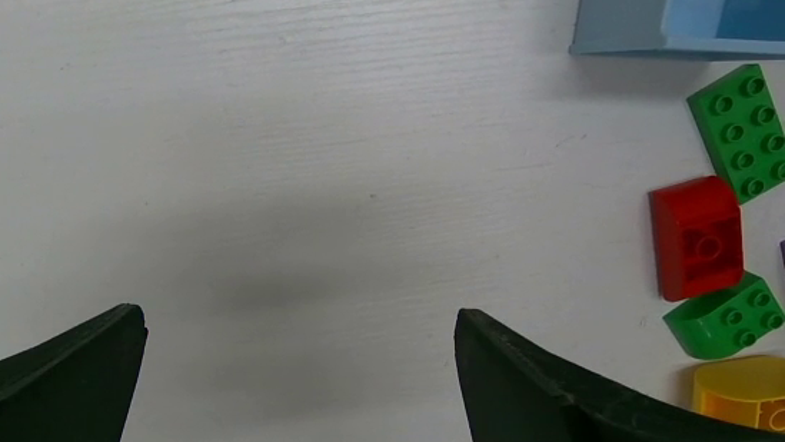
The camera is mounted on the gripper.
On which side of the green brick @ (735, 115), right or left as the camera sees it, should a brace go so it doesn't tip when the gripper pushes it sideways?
Right.
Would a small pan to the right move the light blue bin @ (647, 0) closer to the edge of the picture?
No.
